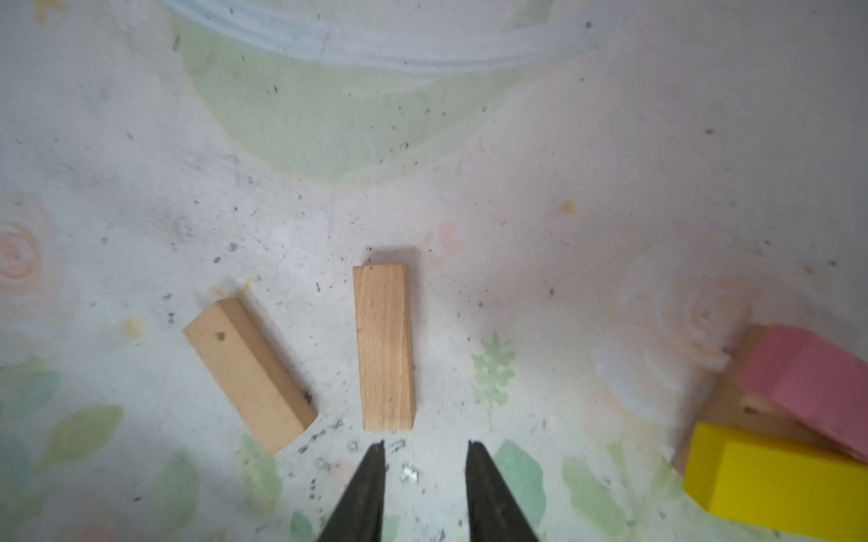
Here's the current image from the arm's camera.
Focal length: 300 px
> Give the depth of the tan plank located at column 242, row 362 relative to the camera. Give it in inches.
6.0 in or so.
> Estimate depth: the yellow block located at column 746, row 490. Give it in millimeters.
Approximately 121 mm.
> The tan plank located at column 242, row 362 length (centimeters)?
About 7.4 cm, I think.
